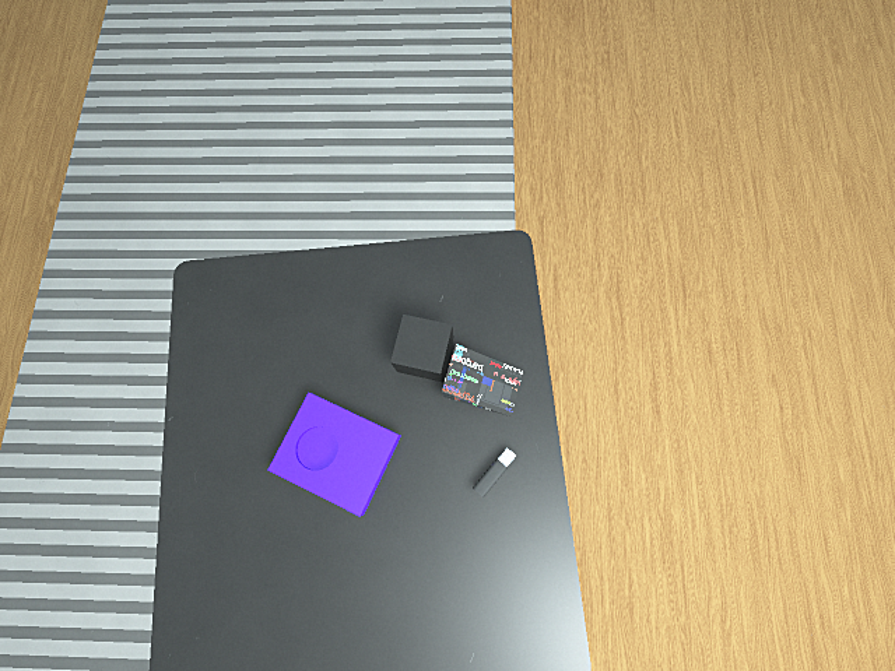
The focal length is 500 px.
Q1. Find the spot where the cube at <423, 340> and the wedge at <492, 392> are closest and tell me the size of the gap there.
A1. 0.5 centimeters

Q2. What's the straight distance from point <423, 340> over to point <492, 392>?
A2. 9.2 centimeters

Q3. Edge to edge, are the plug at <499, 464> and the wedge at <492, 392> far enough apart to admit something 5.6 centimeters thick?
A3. No

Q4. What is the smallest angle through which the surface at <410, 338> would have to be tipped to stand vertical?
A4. 90°

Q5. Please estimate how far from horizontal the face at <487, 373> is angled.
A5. 27°

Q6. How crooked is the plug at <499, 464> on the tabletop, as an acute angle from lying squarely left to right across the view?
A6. 49°

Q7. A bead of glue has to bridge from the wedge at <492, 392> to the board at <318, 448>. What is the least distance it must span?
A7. 6.0 centimeters

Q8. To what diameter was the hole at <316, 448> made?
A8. 4.3 centimeters

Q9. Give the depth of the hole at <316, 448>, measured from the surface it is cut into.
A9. 0.6 centimeters

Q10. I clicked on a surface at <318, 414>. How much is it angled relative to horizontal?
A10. 0°

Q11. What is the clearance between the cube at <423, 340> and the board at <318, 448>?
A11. 5.9 centimeters

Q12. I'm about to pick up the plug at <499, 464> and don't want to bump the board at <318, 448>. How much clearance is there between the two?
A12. 8.9 centimeters

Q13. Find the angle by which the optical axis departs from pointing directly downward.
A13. 15°

